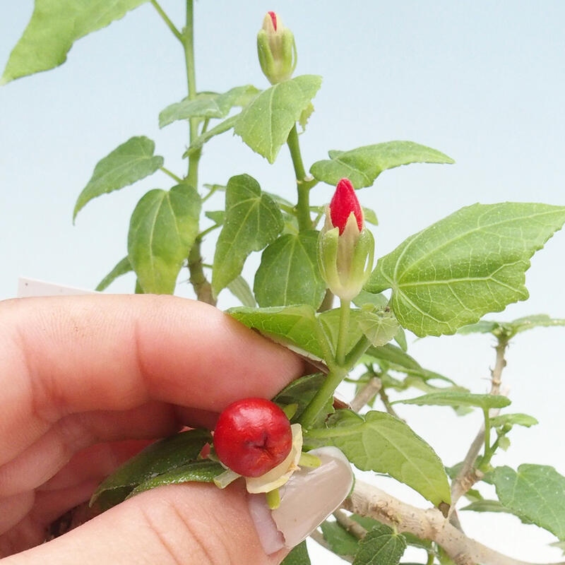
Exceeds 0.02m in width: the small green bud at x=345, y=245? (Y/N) N
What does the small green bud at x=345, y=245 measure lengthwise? about 0.021m
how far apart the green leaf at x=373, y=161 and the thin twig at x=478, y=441 about 0.088m
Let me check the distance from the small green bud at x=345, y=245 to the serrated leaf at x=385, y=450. about 0.057m
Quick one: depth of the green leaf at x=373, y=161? about 0.252m
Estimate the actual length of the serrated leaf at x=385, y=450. about 0.028m
